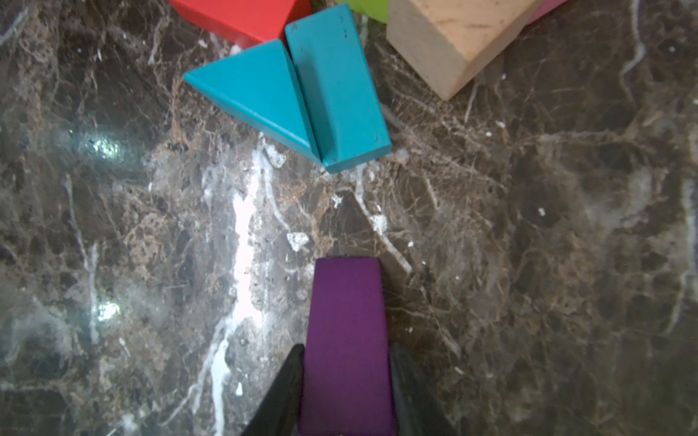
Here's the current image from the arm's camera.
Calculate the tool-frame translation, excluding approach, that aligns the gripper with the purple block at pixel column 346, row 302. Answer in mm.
Shift 1 millimeter to the left and 20 millimeters up.

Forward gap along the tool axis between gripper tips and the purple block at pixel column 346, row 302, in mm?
6 millimeters ahead.

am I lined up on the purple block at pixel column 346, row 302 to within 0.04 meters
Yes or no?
Yes

